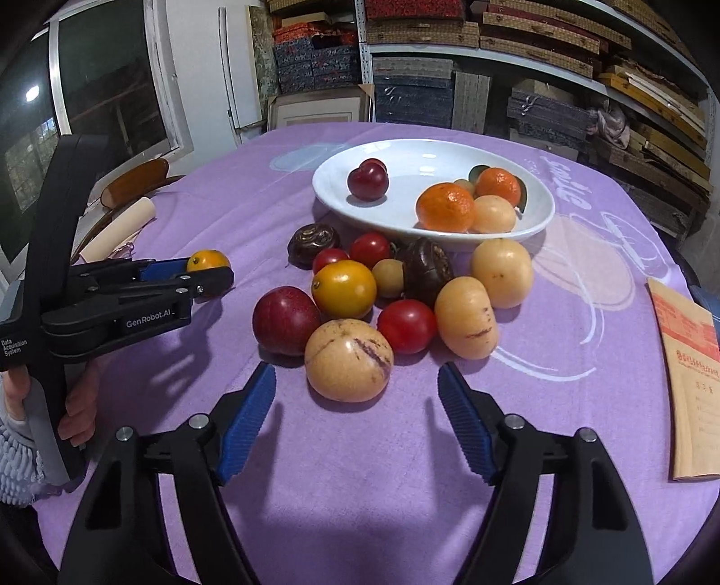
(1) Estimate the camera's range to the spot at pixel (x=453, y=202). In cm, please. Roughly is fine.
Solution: Somewhere near 19 centimeters.
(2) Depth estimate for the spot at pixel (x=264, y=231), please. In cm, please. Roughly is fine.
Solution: Estimated at 27 centimeters.
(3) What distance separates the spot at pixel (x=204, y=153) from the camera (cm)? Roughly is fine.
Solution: The camera is 116 centimeters from the spot at pixel (x=204, y=153).
